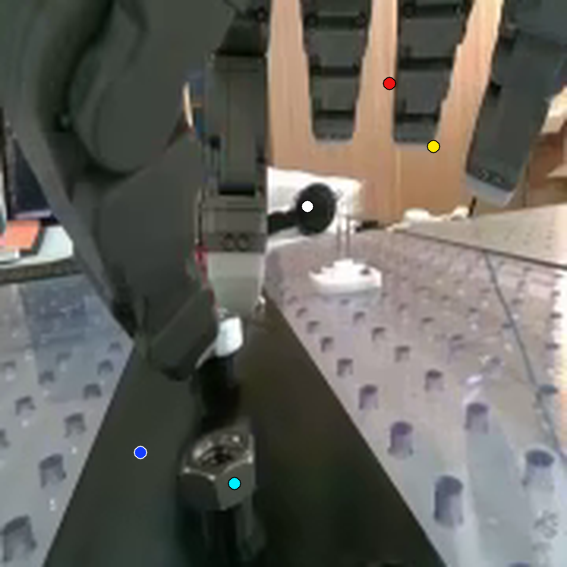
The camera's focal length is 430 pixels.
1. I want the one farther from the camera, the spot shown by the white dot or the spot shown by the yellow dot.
That would be the spot shown by the yellow dot.
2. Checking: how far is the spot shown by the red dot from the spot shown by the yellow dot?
44.6 cm or so.
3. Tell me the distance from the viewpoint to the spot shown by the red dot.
I'd estimate 276.9 cm.
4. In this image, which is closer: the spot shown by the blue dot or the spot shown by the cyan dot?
The spot shown by the cyan dot is nearer the lens.
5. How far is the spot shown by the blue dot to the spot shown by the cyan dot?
Best guess: 4.9 cm.
